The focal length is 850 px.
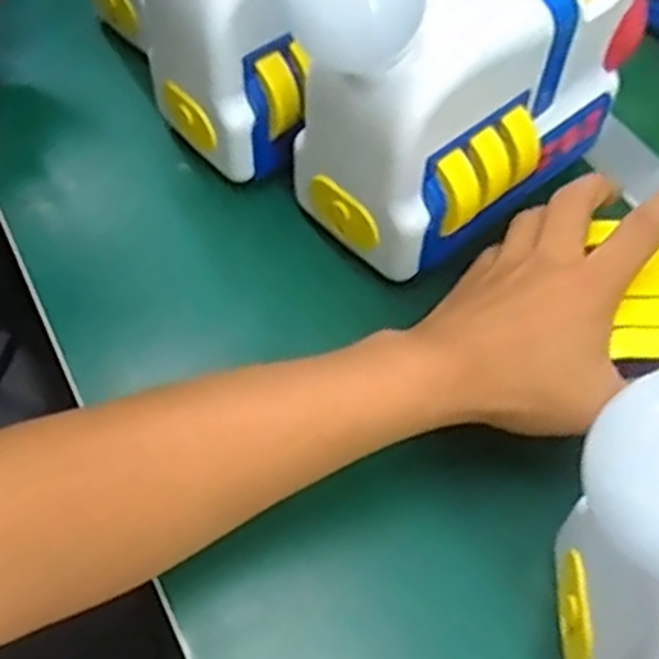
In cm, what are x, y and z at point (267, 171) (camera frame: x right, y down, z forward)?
(-3.9, -10.0, 53.9)

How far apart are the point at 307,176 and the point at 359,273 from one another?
0.292 feet

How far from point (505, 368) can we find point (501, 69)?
0.148 meters

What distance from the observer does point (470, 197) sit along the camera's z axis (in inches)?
17.83

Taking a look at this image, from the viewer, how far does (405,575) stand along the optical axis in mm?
426

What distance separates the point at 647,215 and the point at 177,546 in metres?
0.269

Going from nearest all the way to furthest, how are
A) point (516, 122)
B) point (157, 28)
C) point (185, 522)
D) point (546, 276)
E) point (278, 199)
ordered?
point (185, 522) → point (546, 276) → point (516, 122) → point (157, 28) → point (278, 199)

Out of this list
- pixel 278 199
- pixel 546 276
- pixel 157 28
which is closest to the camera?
pixel 546 276

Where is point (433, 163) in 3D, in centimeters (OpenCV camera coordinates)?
(5.3, -8.4, 43.6)

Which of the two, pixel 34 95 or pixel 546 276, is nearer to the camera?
pixel 546 276

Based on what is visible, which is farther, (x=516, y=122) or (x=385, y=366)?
(x=516, y=122)

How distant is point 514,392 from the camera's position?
1.251 feet

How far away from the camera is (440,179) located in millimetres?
443

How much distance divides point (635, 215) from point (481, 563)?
184 millimetres

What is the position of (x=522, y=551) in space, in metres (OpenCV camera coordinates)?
(0.092, 0.106, 0.406)

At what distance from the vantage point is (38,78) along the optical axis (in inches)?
23.48

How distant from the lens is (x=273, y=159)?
1.747 ft

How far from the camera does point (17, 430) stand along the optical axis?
355 mm

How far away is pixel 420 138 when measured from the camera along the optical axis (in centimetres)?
40.7

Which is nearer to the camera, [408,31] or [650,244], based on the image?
[408,31]

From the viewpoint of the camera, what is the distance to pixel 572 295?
0.402 m

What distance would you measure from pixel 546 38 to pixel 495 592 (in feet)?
0.891

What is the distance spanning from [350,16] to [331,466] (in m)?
0.192
